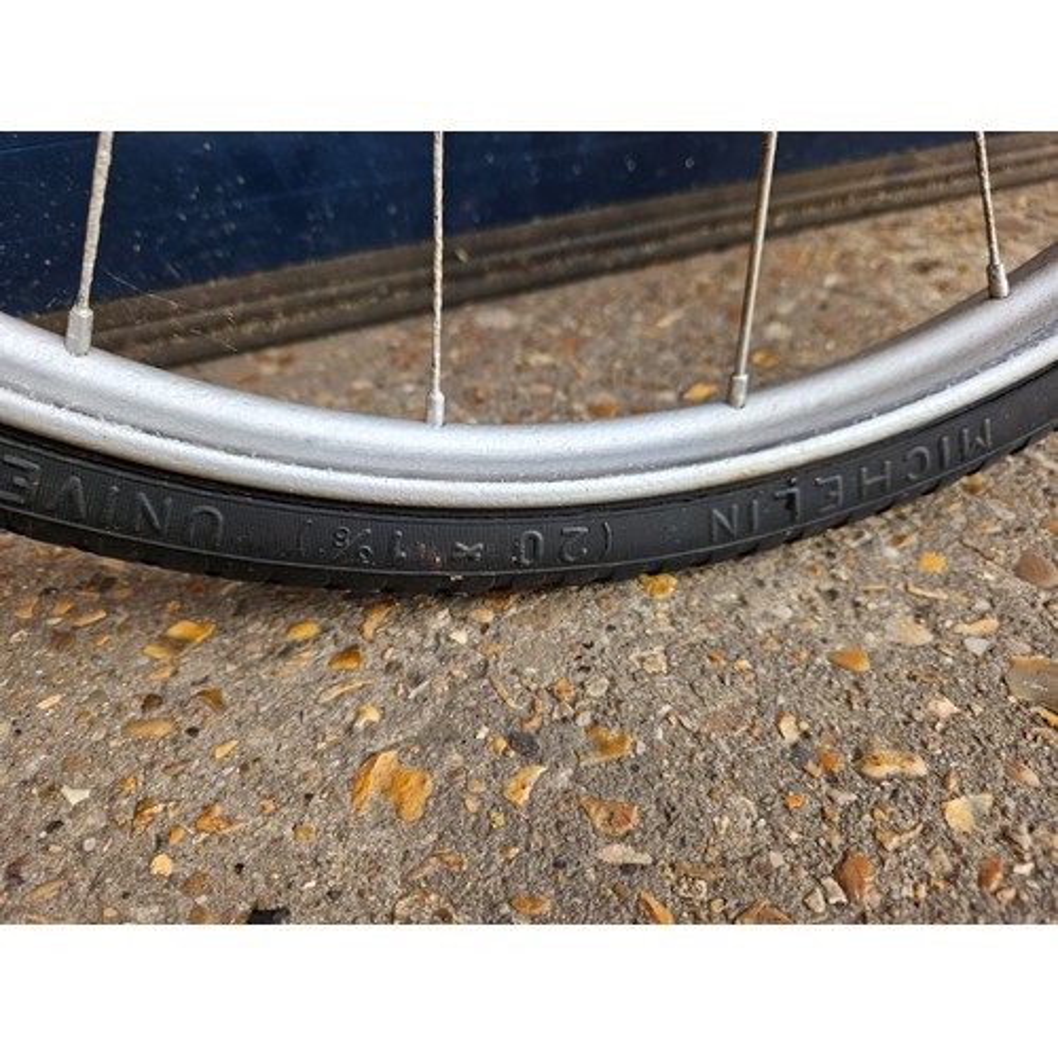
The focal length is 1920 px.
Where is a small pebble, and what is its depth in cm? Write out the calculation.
Position in the image: (891, 764)
Endpoints: (858, 762), (927, 769)
Size in the image = sqrt((927 - 858)^2 + (769 - 762)^2) = 69 px
Physical size ≈ 1.7 cm
Depth = focal length * physical size / size in the image = 1920 * 1.7 / 69 = 47.3 cm
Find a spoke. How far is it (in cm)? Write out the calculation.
Position in the image: (439, 286)
Endpoints: (434, 424), (441, 134)
Size in the image = sqrt((441 - 434)^2 + (424 - 134)^2) = 290 px
Physical size ≈ 7.1 cm
Depth = focal length * physical size / size in the image = 1920 * 7.1 / 290 = 47.0 cm
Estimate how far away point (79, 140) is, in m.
0.48
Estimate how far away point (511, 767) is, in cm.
46.1
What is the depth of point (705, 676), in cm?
48.3
